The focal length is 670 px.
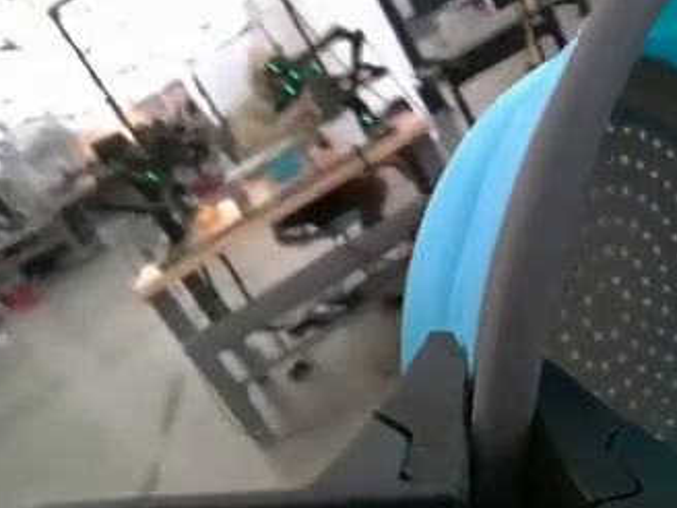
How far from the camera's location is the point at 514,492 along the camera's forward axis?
78 mm

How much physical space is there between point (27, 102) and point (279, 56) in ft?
7.020

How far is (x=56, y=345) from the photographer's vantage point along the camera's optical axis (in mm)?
5375

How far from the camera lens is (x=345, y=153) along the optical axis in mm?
2733

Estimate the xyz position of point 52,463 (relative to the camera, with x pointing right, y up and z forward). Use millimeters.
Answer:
(-1468, -1087, 3669)

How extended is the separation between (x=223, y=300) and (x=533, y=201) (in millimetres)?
3145

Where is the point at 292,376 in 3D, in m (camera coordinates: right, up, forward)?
(-0.205, -0.569, 3.164)

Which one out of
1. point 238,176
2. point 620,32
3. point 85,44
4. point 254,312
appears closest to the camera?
point 620,32

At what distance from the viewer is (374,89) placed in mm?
3099

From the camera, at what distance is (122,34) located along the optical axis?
3.327 meters

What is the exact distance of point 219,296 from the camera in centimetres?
322.5

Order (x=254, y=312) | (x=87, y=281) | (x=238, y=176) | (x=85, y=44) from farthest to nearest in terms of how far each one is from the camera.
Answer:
(x=87, y=281), (x=85, y=44), (x=238, y=176), (x=254, y=312)

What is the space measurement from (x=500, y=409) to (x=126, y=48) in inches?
140.78

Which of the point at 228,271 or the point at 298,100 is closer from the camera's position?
the point at 298,100

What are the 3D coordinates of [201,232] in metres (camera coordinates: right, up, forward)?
(-0.568, 0.093, 2.909)

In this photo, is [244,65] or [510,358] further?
[244,65]

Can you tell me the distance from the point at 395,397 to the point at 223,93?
11.590 ft

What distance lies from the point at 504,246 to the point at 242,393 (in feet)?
8.926

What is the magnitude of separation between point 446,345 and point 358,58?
3.010m

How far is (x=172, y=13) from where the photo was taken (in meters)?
3.333

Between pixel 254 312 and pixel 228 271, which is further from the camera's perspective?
pixel 228 271

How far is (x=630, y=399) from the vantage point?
0.542ft

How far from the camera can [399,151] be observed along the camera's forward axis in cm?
284.9
